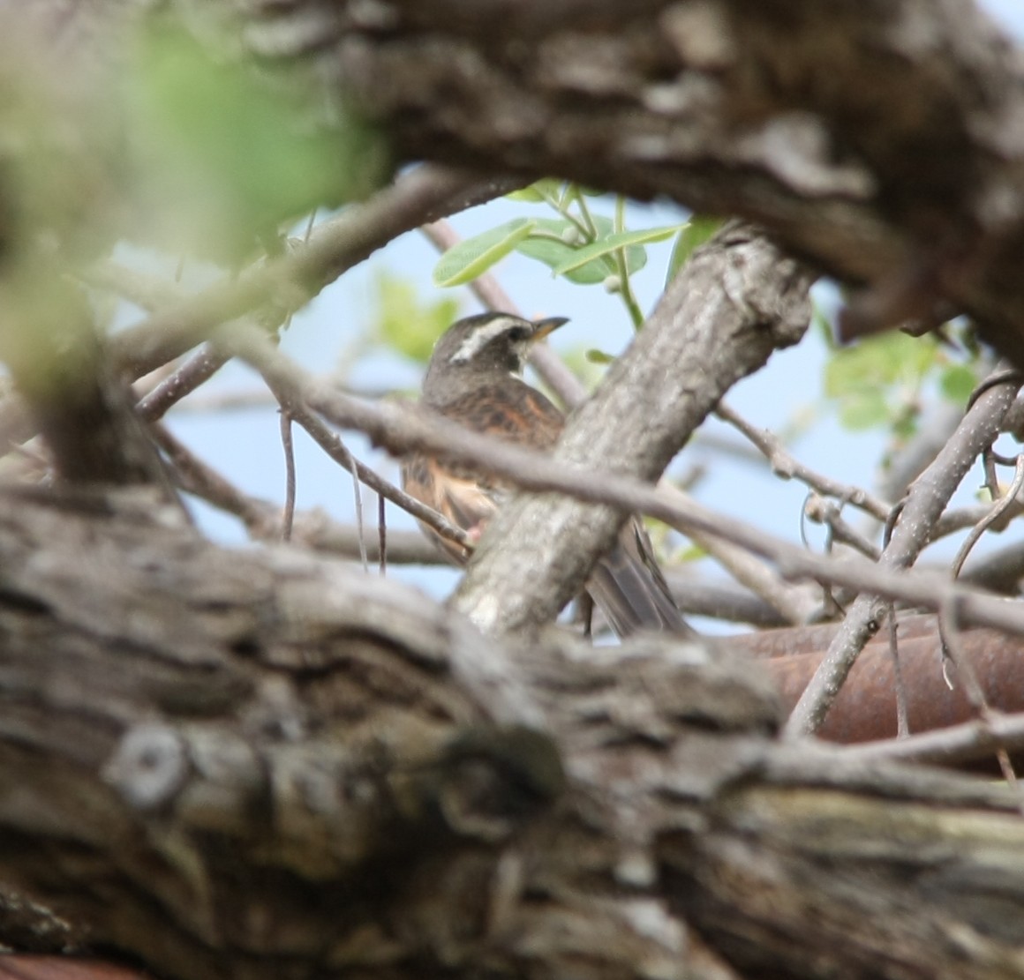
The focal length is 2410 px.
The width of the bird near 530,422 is 0.09 metres.
